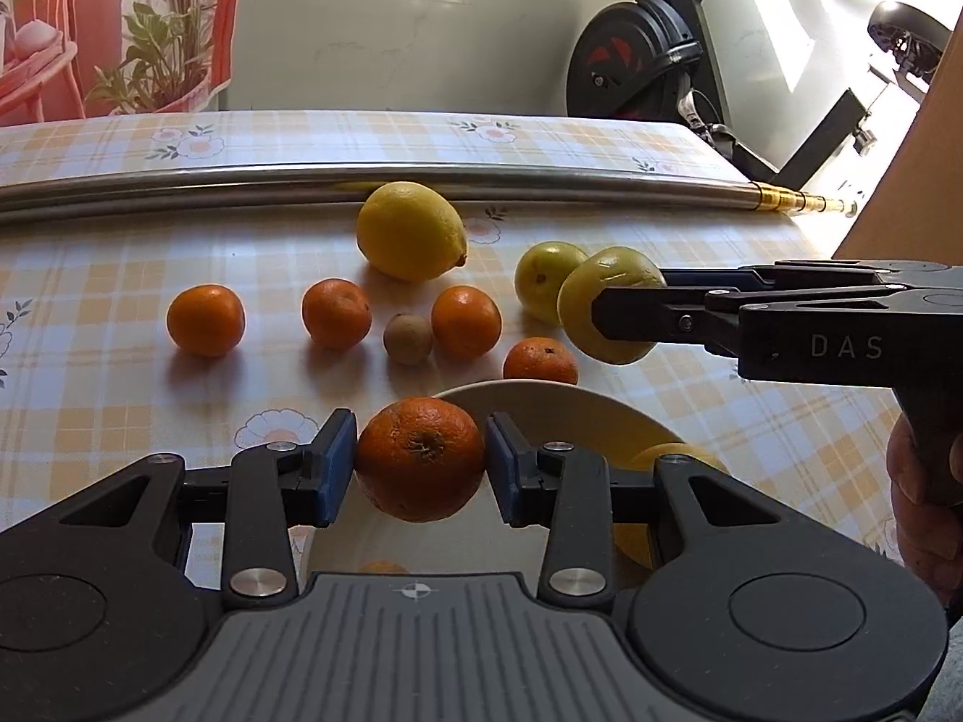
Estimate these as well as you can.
Were both items moved onto the same ray from the camera without changing their distances, which would be the occluder, the lemon or the mandarin at column 419, row 457?
=> The mandarin.
If a claw at its widest opening fit the lemon with no room to spare, could it pick up the small brown fruit at column 406, row 338?
=> Yes.
